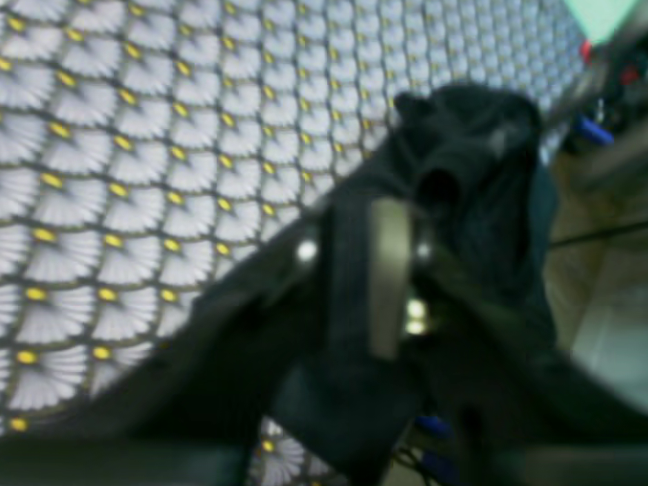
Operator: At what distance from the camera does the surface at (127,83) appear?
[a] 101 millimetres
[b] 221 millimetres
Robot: b
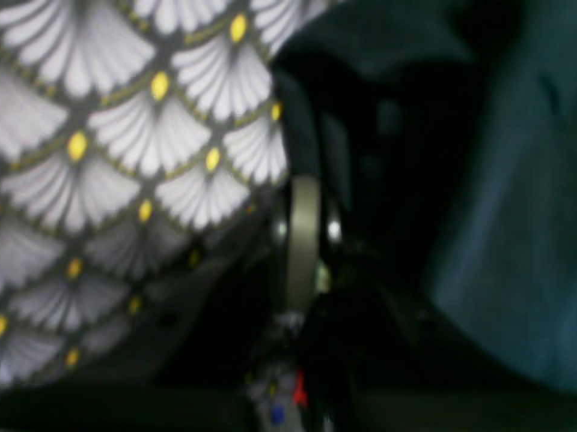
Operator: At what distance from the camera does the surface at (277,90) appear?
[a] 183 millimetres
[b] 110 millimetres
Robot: b
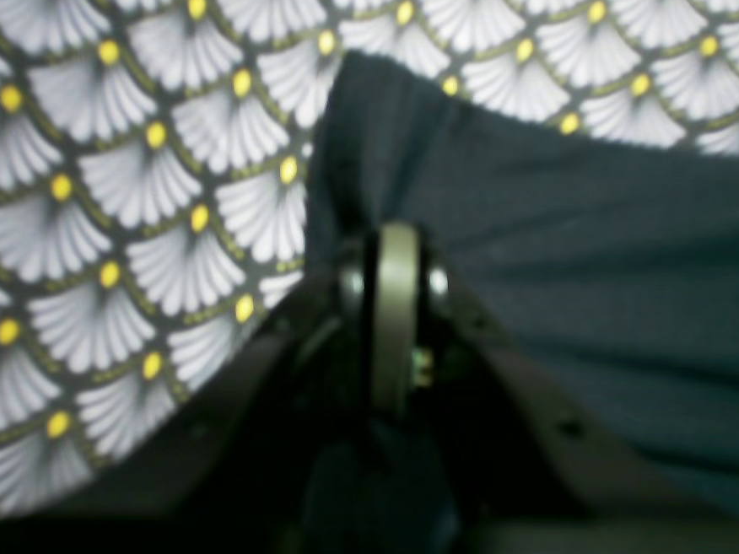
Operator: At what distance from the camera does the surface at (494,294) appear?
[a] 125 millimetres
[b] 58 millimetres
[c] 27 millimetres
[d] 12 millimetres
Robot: a
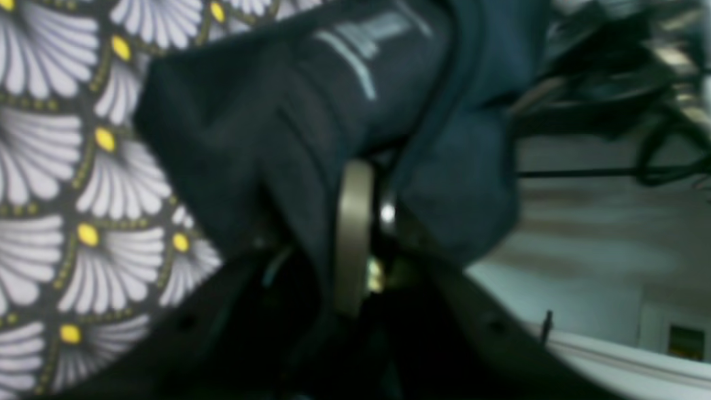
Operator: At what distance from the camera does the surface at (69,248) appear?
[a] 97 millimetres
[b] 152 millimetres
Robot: a
